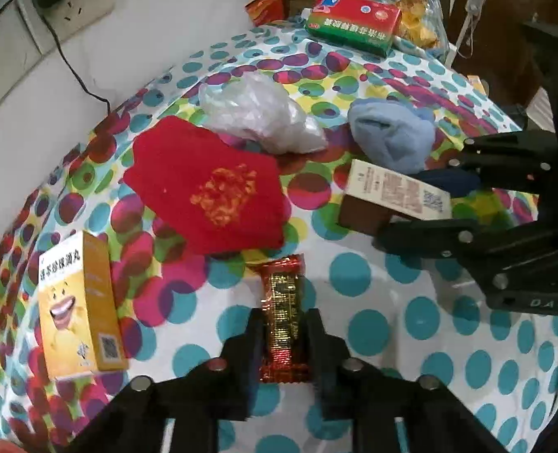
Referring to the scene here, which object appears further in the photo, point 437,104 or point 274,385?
point 437,104

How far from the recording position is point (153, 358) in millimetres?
116

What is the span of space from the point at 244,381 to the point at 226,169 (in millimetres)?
91

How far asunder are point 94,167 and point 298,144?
17.8 centimetres

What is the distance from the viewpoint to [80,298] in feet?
0.34

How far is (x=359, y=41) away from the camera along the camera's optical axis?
23.4 cm

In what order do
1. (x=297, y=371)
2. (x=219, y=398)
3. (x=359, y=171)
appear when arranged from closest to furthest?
(x=219, y=398) → (x=297, y=371) → (x=359, y=171)

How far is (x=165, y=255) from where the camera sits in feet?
0.47

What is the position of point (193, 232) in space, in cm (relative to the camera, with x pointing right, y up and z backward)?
(-4.1, -0.3, -11.6)

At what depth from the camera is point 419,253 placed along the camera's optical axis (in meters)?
0.11

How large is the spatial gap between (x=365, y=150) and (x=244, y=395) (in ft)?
0.47

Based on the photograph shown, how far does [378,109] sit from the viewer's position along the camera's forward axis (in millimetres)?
128

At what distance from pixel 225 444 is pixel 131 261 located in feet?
0.41

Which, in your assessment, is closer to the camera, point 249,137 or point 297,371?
point 297,371

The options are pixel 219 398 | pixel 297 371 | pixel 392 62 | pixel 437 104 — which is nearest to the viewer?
pixel 219 398

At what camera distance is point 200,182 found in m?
0.12

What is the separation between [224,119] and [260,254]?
0.253ft

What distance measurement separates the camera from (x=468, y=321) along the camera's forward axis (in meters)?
0.11

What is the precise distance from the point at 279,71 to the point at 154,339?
25.8 cm

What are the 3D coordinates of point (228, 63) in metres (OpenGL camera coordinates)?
(-0.058, 0.188, -0.243)

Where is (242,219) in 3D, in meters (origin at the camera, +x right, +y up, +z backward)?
(-0.016, 0.003, -0.113)

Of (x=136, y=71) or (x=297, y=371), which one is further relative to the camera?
(x=136, y=71)

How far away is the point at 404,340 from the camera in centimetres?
11.4
